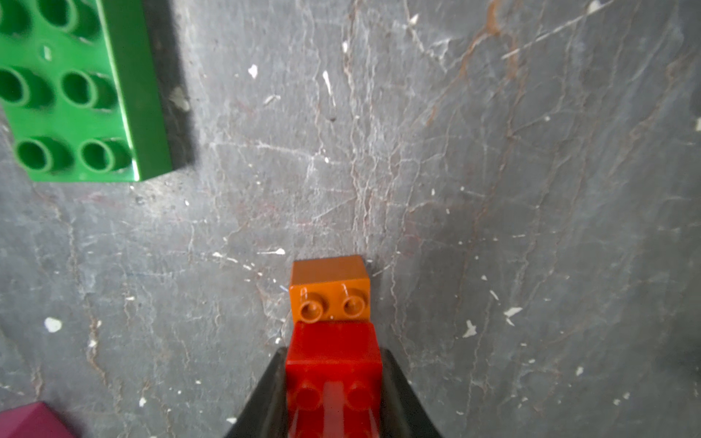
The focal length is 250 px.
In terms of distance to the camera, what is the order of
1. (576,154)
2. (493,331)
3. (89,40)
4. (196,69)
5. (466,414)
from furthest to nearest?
(466,414) → (493,331) → (576,154) → (196,69) → (89,40)

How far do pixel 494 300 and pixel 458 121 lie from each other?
9.0 cm

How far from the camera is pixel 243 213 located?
0.334 ft

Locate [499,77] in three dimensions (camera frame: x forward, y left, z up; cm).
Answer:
(9.4, -6.2, 5.1)

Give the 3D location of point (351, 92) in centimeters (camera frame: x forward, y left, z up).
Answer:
(9.1, -0.5, 4.4)

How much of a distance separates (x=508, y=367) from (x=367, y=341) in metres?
0.118

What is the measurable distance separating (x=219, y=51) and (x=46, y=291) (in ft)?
0.391

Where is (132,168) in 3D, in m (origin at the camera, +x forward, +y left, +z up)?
(0.075, 0.063, 0.015)

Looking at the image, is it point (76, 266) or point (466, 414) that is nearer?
point (76, 266)

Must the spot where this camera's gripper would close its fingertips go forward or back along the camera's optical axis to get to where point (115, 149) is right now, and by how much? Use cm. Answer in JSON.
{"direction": "back", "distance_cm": 2.4}

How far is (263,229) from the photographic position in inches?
4.13

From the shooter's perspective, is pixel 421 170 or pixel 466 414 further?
pixel 466 414

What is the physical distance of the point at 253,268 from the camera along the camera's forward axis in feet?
0.362

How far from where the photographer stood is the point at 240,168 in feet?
0.315

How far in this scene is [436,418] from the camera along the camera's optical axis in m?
0.157

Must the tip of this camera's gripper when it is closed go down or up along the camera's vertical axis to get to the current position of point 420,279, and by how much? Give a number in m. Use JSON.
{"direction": "up", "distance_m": 0.023}

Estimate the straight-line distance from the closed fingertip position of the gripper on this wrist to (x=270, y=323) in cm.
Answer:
4.2

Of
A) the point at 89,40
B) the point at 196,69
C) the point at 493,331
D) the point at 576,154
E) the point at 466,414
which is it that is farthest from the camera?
the point at 466,414

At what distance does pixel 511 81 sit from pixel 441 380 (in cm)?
14.8

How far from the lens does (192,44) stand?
82mm

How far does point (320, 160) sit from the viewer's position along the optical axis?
3.86 inches

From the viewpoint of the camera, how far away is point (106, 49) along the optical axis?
0.065m

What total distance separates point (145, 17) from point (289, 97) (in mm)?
49

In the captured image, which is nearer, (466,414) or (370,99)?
(370,99)

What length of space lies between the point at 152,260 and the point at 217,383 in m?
0.071

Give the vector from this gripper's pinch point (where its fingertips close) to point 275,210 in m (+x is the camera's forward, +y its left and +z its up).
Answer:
(0.008, 0.026, 0.054)

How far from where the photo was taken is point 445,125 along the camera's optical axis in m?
0.098
